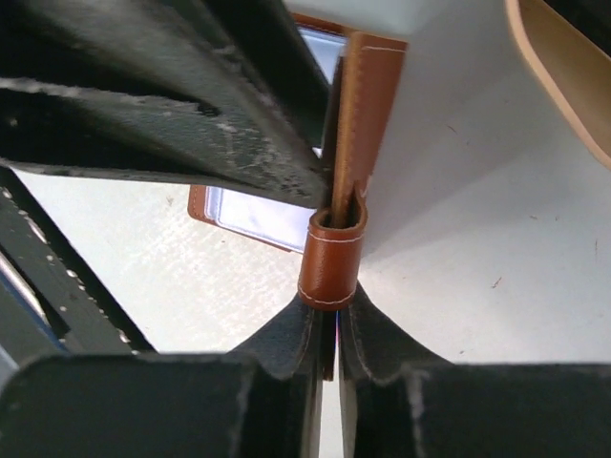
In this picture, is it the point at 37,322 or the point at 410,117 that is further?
the point at 37,322

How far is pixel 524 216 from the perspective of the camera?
0.161 metres

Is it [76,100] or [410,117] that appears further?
[410,117]

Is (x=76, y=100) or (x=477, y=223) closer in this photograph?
(x=76, y=100)

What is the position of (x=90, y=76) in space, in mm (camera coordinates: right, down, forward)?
(-45, -32, 90)

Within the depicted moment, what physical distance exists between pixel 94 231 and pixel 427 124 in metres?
0.205

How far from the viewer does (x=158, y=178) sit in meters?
0.108

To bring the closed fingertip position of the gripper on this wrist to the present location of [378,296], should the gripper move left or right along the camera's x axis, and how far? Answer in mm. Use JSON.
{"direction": "right", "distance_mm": 26}

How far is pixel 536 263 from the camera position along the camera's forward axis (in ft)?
0.545

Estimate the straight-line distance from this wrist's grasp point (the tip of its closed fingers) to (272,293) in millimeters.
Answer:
82

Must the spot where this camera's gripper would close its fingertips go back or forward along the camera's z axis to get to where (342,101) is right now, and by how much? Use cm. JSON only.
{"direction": "back", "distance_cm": 5.3}

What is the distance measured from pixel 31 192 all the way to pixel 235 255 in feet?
0.469

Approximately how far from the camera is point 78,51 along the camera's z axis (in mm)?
88

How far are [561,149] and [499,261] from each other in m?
0.052

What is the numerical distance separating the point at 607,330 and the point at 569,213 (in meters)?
0.056

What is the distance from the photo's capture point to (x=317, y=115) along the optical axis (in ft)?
0.385

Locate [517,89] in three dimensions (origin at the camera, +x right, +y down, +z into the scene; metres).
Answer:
(0.079, -0.052, 0.147)

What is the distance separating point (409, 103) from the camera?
163 millimetres

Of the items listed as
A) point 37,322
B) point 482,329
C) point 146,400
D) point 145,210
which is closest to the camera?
point 146,400

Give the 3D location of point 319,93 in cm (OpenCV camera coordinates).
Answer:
(0.4, -3.8, 11.4)

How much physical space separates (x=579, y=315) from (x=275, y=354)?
0.154m

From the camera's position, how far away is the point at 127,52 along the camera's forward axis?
0.086m

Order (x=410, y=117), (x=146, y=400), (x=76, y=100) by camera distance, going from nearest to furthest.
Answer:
(x=146, y=400) → (x=76, y=100) → (x=410, y=117)

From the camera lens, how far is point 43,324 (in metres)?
0.305

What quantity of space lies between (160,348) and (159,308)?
32mm

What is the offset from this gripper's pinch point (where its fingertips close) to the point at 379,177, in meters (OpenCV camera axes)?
(0.023, -0.039, 0.029)

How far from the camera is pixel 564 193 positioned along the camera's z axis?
0.153 metres
